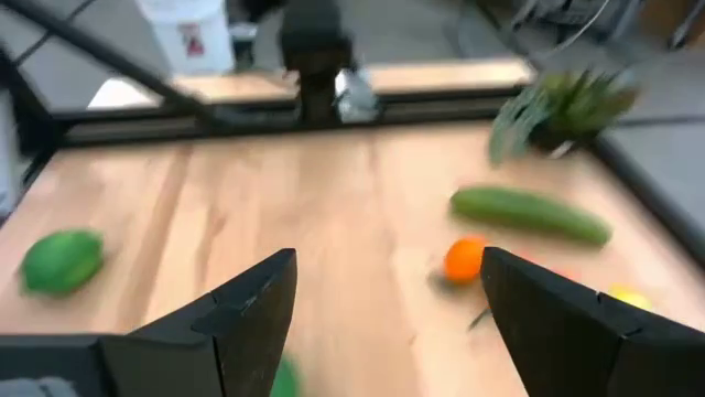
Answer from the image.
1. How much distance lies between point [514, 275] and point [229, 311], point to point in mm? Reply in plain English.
roughly 66 millimeters
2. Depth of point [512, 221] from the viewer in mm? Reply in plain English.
Maybe 375 millimeters.
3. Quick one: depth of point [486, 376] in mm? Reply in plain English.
The depth is 285 millimeters.
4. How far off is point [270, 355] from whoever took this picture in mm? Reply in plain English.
83 millimeters, roughly.
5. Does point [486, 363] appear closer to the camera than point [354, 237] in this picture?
yes
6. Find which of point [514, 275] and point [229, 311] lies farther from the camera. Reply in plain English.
Point [514, 275] is farther.
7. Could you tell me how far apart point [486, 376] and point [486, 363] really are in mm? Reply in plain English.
It's about 11 millimeters.
